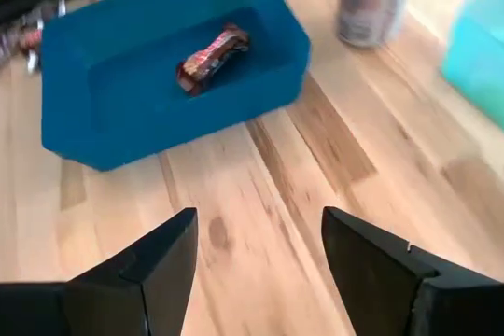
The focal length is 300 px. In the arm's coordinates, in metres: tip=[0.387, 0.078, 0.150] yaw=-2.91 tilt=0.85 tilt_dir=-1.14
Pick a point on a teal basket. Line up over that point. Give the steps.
Teal basket: at (120, 112)
Spot straight below the gripper: (292, 275)
Error right in the image: about -0.183 m
Error up in the image: about 0.185 m
Image right, in the arm's axes = (cos(yaw), sin(yaw)) = (cos(-2.91), sin(-2.91)) = (-0.973, -0.230)
Image up, in the arm's axes = (-sin(yaw), cos(yaw)) = (0.230, -0.973)
Move = error right * image right + error up * image up = -0.183 * (-0.973, -0.230) + 0.185 * (0.230, -0.973) = (0.221, -0.138) m
Target = tip + move = (0.387, 0.078) + (0.221, -0.138) = (0.608, -0.060) m
Distance to move = sqrt(0.221^2 + (-0.138)^2) = 0.261 m
Lined up before the move (within 0.02 m)? 0.261 >= 0.02, so no
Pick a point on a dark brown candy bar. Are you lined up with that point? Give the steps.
Dark brown candy bar: at (197, 69)
Spot straight below the gripper: (292, 275)
Error right in the image: about -0.082 m
Error up in the image: about 0.207 m
Image right, in the arm's axes = (cos(yaw), sin(yaw)) = (cos(-2.91), sin(-2.91)) = (-0.973, -0.230)
Image up, in the arm's axes = (-sin(yaw), cos(yaw)) = (0.230, -0.973)
Move = error right * image right + error up * image up = -0.082 * (-0.973, -0.230) + 0.207 * (0.230, -0.973) = (0.127, -0.183) m
Target = tip + move = (0.387, 0.078) + (0.127, -0.183) = (0.514, -0.105) m
Distance to move = sqrt(0.127^2 + (-0.183)^2) = 0.223 m
Lined up (within 0.02 m)? 0.223 >= 0.02, so no
